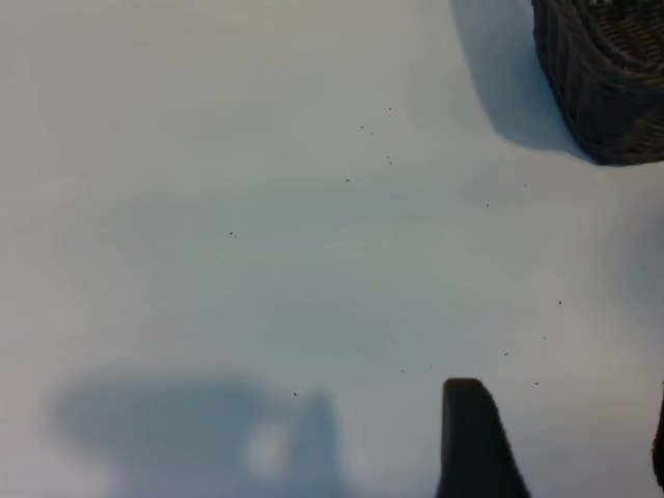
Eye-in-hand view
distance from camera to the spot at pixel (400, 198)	17.0 inches
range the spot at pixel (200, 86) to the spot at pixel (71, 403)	11.3 inches
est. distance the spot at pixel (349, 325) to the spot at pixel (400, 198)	4.5 inches
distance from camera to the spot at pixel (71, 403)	13.9 inches
